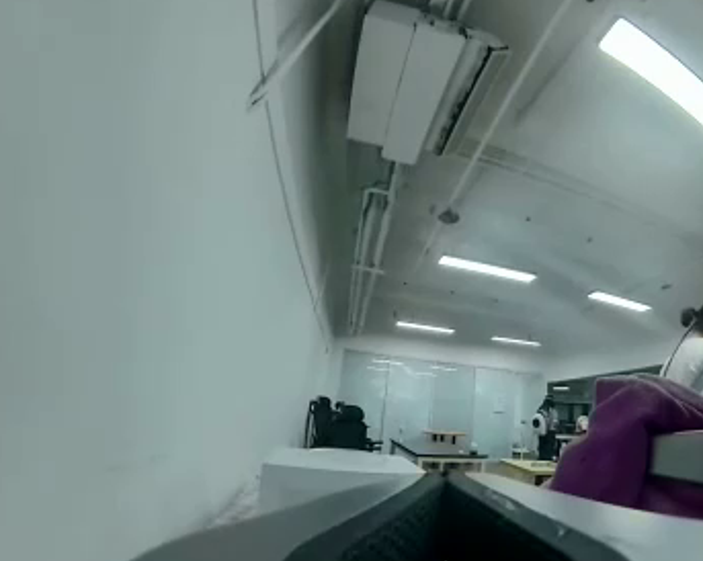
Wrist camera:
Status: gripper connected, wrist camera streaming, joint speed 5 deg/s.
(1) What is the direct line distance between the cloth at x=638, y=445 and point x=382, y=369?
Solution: 556cm.
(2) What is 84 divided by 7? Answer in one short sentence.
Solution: 84 divided by 7 is 12.
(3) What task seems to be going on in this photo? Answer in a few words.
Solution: Unclear; possibly handling cloth
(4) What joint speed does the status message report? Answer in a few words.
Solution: 5 deg/s
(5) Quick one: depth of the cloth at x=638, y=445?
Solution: 11cm.
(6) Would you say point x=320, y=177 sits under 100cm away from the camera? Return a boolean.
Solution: False
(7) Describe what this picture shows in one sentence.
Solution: A low, tilted view of a white-walled room with a ceiling-mounted unit, strip lights, tables in the background and a purple cloth at the right.
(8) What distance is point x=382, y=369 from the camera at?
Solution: 545cm.
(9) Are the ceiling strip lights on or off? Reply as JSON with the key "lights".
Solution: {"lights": "on"}
